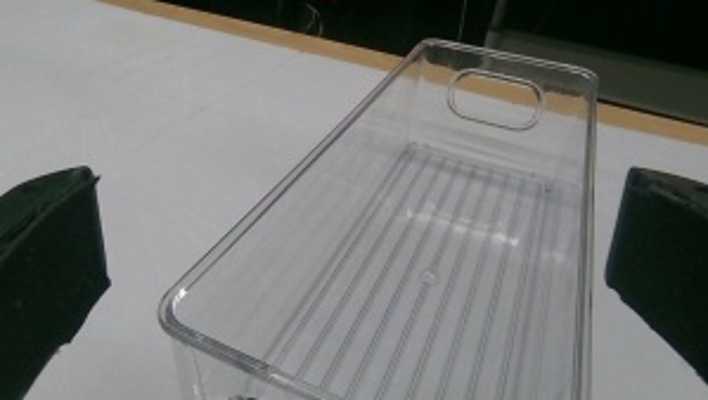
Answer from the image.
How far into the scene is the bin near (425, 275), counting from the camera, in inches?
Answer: about 10.2 inches
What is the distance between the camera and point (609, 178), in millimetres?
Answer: about 359 millimetres
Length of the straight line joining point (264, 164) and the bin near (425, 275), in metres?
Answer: about 0.128 metres
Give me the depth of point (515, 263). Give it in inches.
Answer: about 10.8 inches
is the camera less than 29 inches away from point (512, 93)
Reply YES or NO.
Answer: YES
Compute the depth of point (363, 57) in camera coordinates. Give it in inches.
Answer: about 21.2 inches
